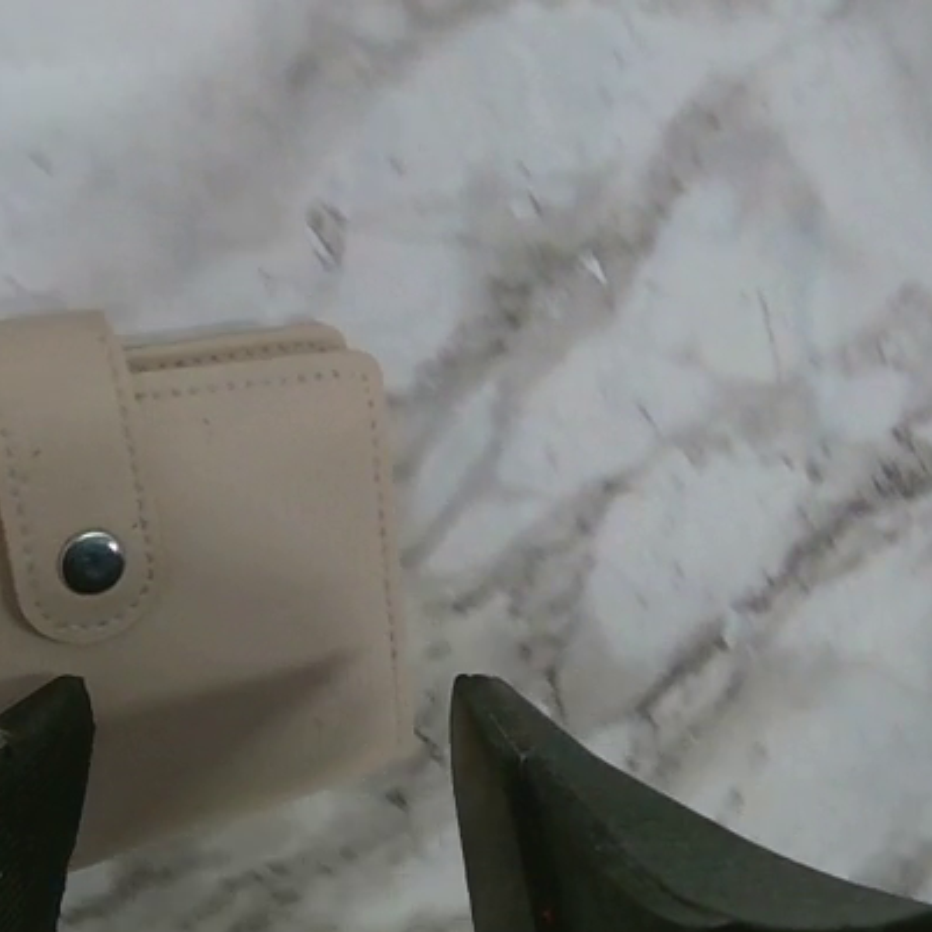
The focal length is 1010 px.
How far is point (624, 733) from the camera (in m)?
0.223
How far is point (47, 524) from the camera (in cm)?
14.4
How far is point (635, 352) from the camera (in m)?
0.203
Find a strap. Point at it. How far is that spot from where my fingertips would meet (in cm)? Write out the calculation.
Where the fingertips would meet: at (269, 696), depth ≈ 14.9 cm
Strap: at (45, 373), depth ≈ 14.1 cm
Forward = object depth - fingertip depth = 14.1 - 14.9 = -0.8 cm
Right of the fingertips ≈ -3.1 cm
Down from the fingertips ≈ -4.6 cm
Total distance = √(forward² + right² + down²) = √((-0.8)² + (-3.1)² + (-4.6)²) = 5.6 cm
